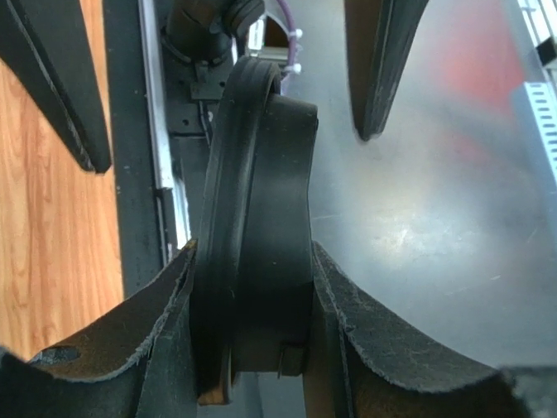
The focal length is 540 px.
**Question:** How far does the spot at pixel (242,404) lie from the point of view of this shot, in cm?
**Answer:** 43.2cm

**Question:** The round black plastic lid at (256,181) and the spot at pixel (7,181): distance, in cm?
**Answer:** 37.1cm

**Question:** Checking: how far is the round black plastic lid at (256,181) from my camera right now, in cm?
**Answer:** 11.2cm

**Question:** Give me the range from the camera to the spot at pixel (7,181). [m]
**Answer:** 0.416m

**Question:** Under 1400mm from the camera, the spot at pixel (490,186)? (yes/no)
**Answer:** yes

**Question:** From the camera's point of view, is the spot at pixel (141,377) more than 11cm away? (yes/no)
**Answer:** no

